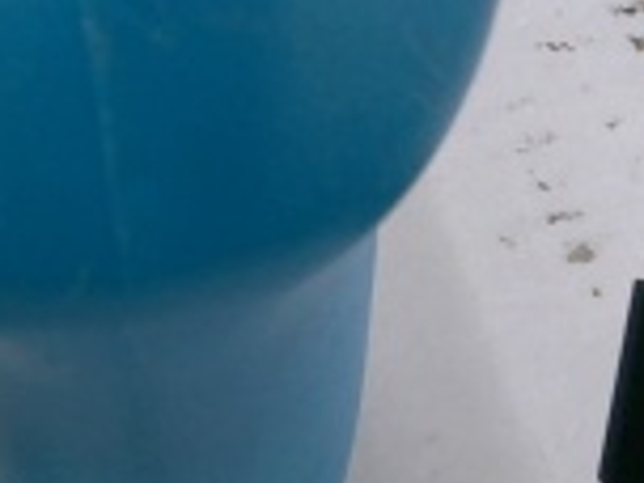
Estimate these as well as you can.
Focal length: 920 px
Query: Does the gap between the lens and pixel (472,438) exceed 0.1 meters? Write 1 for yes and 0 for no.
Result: 1
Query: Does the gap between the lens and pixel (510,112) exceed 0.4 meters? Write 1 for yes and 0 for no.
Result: 0
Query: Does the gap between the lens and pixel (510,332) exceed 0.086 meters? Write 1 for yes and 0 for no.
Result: 1
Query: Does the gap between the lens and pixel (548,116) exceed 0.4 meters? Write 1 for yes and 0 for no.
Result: 0
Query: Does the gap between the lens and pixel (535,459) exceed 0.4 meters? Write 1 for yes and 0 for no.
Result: 0
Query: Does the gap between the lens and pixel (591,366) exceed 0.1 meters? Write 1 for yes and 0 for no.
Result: 1
